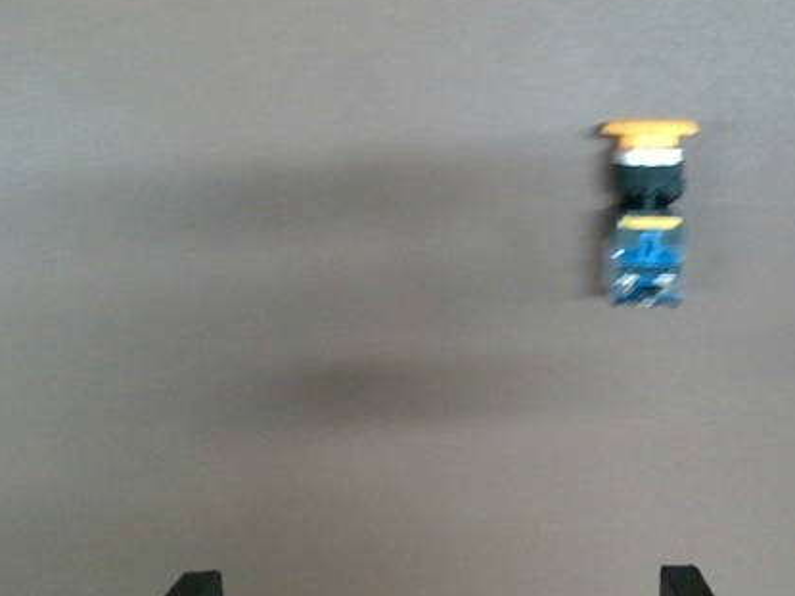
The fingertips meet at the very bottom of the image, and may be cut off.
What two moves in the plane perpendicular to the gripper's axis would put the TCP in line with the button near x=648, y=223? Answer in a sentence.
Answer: To center the button near x=648, y=223 on the tool axis, the gripper moves 78 mm right and 79 mm up.
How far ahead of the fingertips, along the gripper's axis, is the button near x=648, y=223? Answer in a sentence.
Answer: Along the gripper's pointing direction, the button near x=648, y=223 lies ahead of the fingertips by 154 mm.
